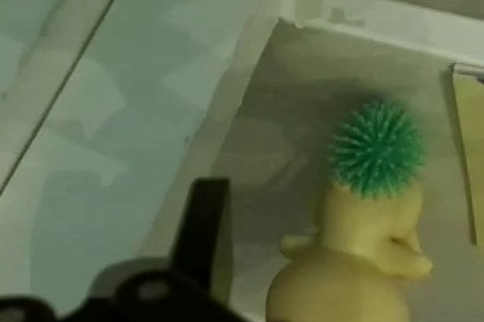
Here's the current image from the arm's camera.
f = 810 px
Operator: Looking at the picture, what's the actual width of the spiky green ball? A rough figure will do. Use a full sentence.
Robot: A gripper closing on the spiky green ball needs an opening of about 34 mm.
